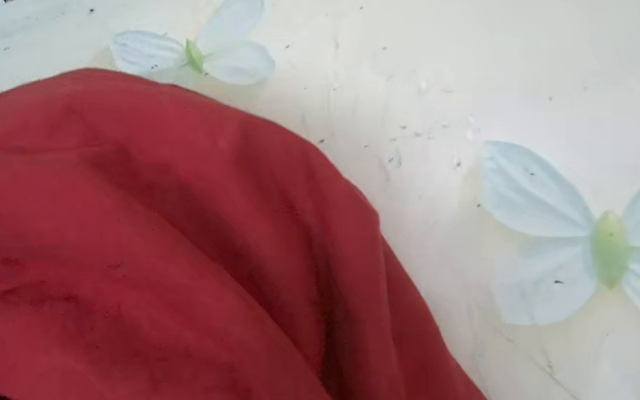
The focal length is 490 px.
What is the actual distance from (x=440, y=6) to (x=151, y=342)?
22.5 centimetres

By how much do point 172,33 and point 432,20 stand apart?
0.160 metres

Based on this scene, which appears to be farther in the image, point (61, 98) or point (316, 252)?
point (61, 98)

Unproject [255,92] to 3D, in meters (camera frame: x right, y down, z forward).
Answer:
(-0.036, -0.054, 0.279)

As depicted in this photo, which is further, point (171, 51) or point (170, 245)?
point (171, 51)

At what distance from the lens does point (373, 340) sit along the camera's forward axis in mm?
159

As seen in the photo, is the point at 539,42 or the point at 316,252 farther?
the point at 539,42

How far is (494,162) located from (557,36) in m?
0.079

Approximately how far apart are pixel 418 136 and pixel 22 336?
0.184 metres

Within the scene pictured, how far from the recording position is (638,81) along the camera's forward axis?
23.3 centimetres

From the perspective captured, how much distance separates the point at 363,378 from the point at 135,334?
7.9 centimetres

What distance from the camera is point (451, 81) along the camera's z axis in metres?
0.254

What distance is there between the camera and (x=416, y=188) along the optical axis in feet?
0.746

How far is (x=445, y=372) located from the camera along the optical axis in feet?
0.520

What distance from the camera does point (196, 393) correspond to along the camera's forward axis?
154 mm

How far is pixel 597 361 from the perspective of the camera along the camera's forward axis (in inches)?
6.91

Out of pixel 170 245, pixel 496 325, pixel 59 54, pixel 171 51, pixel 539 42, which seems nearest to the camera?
pixel 170 245

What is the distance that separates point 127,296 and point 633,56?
246 mm

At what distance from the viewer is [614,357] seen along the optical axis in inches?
6.88

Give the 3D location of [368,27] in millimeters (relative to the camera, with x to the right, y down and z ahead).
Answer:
(27, -89, 286)

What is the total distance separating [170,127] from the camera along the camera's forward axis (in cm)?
18.6

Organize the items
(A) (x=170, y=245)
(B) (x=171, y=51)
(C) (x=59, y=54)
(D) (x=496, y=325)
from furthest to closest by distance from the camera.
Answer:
(C) (x=59, y=54), (B) (x=171, y=51), (D) (x=496, y=325), (A) (x=170, y=245)

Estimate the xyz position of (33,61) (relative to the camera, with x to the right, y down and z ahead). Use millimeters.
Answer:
(-191, -84, 335)
